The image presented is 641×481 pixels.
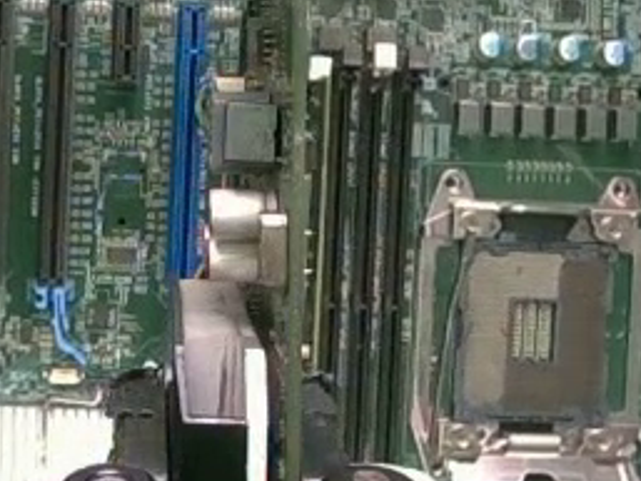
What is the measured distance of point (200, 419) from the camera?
0.121 metres

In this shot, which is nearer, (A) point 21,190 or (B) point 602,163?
(A) point 21,190

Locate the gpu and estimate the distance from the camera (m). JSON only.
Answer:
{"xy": [228, 434], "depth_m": 0.122}

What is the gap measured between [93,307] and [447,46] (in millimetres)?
142

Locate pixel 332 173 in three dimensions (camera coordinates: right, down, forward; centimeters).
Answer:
(0.3, -2.2, 31.9)

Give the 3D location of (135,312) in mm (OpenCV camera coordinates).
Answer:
(-59, 23, 314)

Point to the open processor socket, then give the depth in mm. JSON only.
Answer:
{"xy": [534, 322], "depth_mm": 340}

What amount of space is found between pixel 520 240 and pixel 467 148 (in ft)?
0.113

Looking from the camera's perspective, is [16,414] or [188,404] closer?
[188,404]

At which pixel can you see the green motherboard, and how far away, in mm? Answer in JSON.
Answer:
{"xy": [115, 235], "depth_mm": 310}

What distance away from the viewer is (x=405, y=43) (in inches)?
12.64

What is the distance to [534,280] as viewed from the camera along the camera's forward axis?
337mm

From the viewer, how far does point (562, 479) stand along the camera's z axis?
1.102 feet

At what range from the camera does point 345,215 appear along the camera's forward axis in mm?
322

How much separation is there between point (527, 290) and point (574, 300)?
1.6 cm

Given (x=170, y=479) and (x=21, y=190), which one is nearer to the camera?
(x=170, y=479)

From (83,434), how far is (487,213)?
0.147 meters

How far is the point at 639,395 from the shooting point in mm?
350

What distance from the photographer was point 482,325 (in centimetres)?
33.6

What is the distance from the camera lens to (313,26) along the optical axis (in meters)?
0.314
